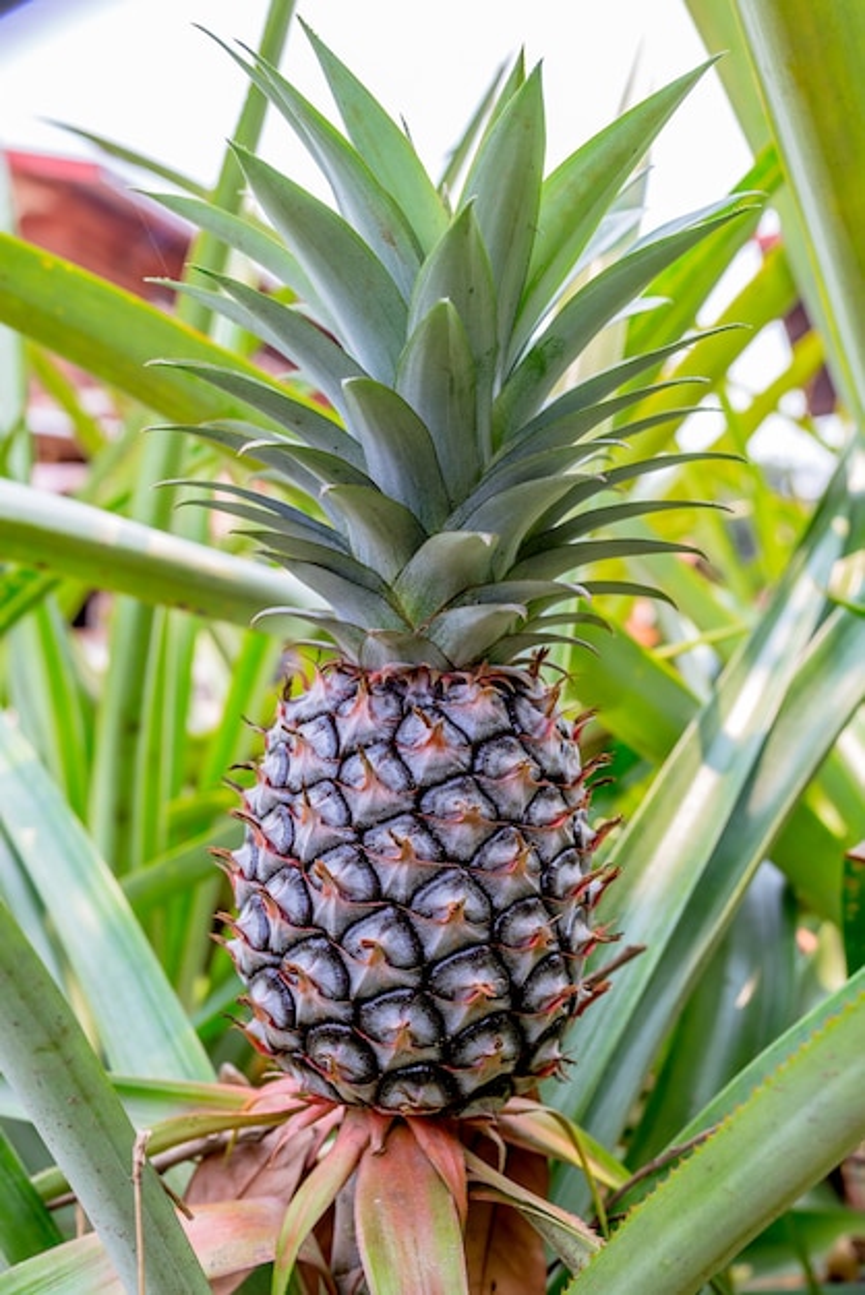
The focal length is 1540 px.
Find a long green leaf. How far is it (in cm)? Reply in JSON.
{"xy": [702, 805], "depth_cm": 57.2}
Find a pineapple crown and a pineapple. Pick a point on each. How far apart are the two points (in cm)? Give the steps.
Pineapple crown: pixel (445, 371), depth ~ 45.1 cm
Pineapple: pixel (431, 588), depth ~ 46.6 cm
Difference in the image plane ~ 6.3 cm
Depth difference = 46.6 - 45.1 = 1.5 cm
Straight-line distance = sqrt(difference in the image plane**2 + depth difference**2) = sqrt(6.3**2 + 1.5**2) = 6.5 cm
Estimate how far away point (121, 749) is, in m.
0.728
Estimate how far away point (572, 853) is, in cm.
46.3
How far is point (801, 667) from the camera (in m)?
0.607
